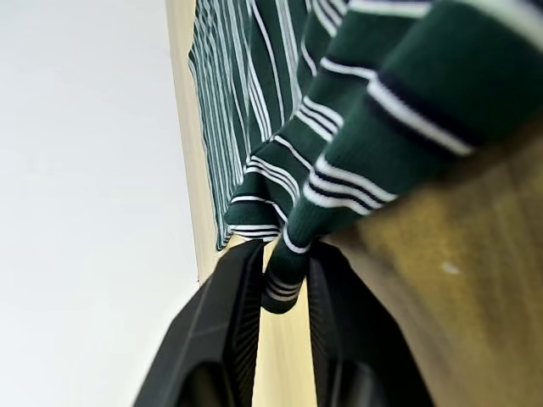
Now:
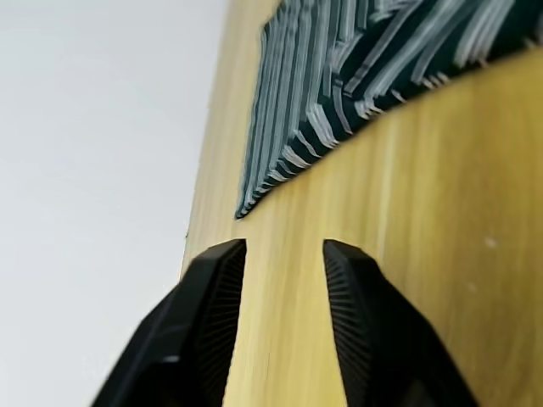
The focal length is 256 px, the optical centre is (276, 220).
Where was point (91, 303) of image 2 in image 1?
[103, 386]
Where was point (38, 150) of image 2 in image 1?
[8, 247]
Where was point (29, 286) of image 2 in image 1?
[36, 386]
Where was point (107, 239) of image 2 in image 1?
[101, 315]
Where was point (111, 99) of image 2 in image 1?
[68, 174]
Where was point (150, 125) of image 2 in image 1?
[114, 187]
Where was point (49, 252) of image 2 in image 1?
[46, 346]
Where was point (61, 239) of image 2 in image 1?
[55, 329]
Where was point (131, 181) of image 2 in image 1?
[109, 249]
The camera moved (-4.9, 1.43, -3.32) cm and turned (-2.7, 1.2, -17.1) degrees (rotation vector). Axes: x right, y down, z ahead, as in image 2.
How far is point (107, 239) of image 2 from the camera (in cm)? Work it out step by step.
Same point in image 1: (101, 315)
Lens distortion: small
With the camera's turn undone = (101, 315) rotated by (2.7, -1.2, 17.1) degrees = (76, 247)
Parallax in x = 76 - 107 = -31 px
Pixels from centre = 76 - 276 = -200 px
Depth = (focal length * move right - pixels from centre * move ahead) / parallax = (256 * (-4.9) - (-200) * (-3.32)) / (-31) = (-1254.4 - 664) / (-31) = -1918.4 / (-31) = 61.9 cm
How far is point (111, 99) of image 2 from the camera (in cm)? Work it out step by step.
Same point in image 1: (68, 174)
Lens distortion: small
With the camera's turn undone = (68, 174) rotated by (2.7, -1.2, 17.1) degrees = (81, 99)
Parallax in x = 81 - 111 = -30 px
Pixels from centre = 81 - 276 = -195 px
Depth = (focal length * move right - pixels from centre * move ahead) / parallax = (256 * (-4.9) - (-195) * (-3.32)) / (-30) = (-1254.4 - 647.4) / (-30) = -1901.8 / (-30) = 63.4 cm
